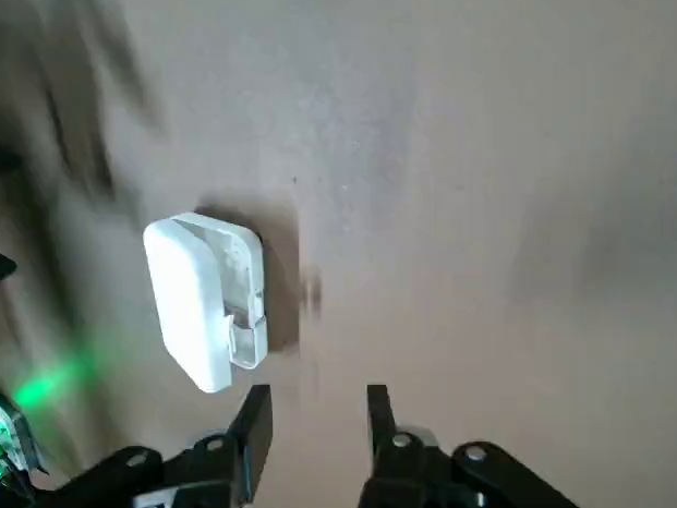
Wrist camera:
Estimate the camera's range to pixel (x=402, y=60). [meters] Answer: approx. 0.191m
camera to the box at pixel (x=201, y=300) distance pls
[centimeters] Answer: approx. 25.9cm
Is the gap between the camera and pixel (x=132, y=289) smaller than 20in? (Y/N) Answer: Y
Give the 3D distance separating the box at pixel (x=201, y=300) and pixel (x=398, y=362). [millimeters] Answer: approx. 128mm
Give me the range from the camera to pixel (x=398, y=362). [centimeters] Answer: approx. 26.3cm
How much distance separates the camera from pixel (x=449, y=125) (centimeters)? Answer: approx. 19.2cm
